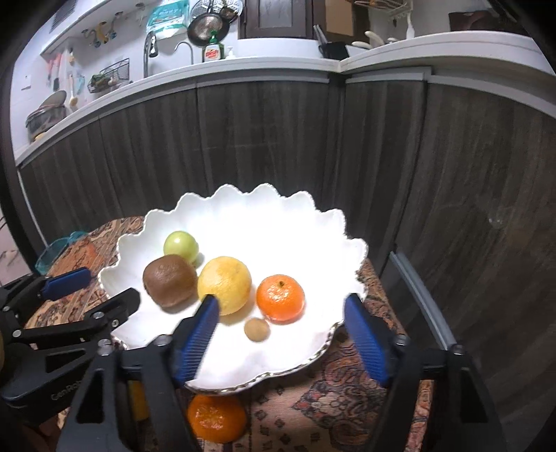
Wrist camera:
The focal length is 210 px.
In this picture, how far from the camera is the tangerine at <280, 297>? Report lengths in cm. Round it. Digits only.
19
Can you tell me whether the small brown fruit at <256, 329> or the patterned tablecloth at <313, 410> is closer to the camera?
patterned tablecloth
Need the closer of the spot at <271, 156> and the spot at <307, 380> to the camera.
spot at <307, 380>
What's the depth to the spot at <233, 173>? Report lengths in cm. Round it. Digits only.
66
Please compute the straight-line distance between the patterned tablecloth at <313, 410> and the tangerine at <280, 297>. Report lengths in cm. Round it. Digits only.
11
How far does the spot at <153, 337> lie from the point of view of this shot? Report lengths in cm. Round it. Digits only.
17
